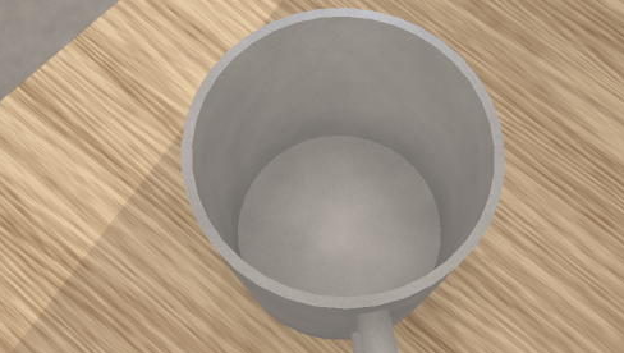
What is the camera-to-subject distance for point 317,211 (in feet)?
0.839

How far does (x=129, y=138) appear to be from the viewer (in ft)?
0.899

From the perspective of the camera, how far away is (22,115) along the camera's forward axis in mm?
279

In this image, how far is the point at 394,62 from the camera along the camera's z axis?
0.202 m

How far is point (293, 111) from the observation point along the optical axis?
23.7 cm

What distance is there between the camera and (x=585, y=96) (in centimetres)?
27.6

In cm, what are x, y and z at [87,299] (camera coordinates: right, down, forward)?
(-8.9, 5.0, 25.0)

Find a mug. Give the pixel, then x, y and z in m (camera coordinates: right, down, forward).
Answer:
(344, 178), at (0.014, 0.001, 0.261)

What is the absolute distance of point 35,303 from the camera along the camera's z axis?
250mm

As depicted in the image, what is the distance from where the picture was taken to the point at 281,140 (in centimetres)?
25.4
